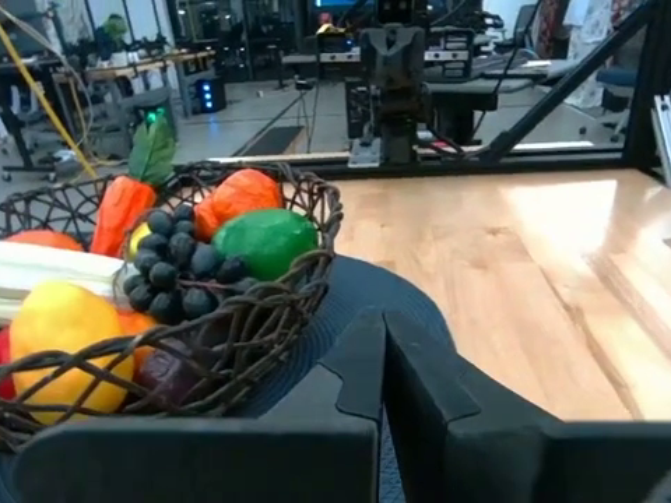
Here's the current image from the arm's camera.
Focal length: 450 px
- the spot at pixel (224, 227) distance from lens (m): 0.332
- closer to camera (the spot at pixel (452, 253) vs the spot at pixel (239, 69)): spot at pixel (452, 253)
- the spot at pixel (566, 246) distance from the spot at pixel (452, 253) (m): 0.121
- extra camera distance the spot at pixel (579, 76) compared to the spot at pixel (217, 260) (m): 0.344
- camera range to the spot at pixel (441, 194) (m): 0.644
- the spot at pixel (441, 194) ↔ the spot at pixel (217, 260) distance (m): 0.422
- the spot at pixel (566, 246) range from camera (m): 0.475
